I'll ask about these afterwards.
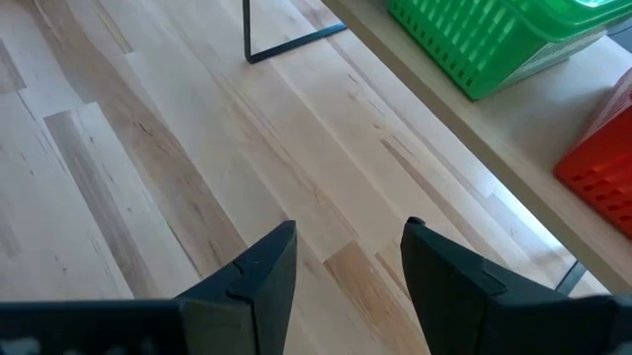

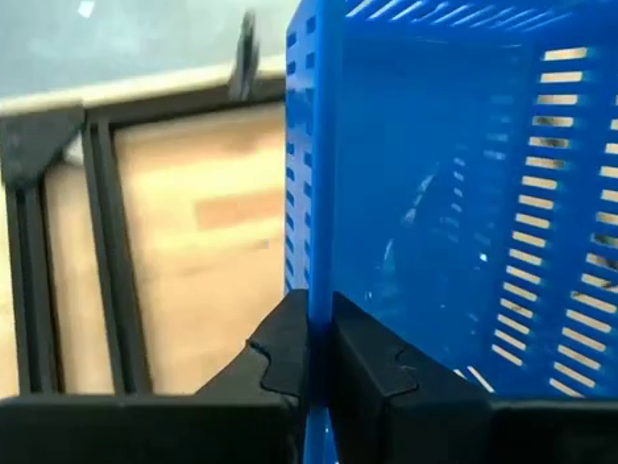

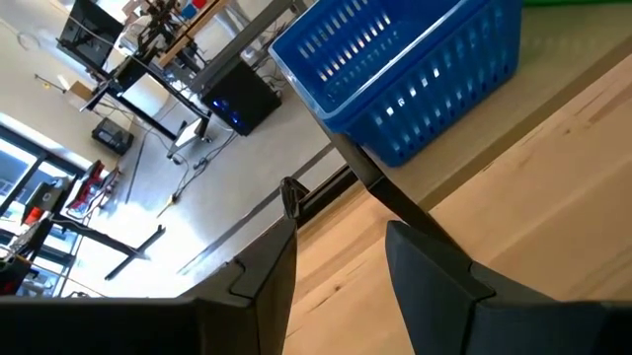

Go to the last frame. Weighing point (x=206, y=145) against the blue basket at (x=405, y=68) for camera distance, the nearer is the blue basket at (x=405, y=68).
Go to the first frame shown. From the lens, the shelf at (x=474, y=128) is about 182 millimeters away.
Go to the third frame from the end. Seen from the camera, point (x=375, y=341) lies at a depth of 257 millimeters.
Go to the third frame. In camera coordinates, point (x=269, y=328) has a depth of 67 millimeters.
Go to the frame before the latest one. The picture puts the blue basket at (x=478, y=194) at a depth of 194 millimeters.
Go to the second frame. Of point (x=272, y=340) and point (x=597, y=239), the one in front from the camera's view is point (x=272, y=340).
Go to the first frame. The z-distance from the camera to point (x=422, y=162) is 354 millimeters.
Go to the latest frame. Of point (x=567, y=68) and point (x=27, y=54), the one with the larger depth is point (x=27, y=54).
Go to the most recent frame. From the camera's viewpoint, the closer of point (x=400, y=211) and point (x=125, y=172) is point (x=400, y=211).
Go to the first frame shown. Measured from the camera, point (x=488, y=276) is 67 millimeters away.
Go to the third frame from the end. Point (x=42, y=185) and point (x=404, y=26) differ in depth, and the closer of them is point (x=404, y=26).
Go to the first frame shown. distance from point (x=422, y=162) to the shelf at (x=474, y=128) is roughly 174 millimeters
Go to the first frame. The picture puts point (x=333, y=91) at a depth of 376 millimeters.
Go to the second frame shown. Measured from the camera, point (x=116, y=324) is 279 millimeters away.
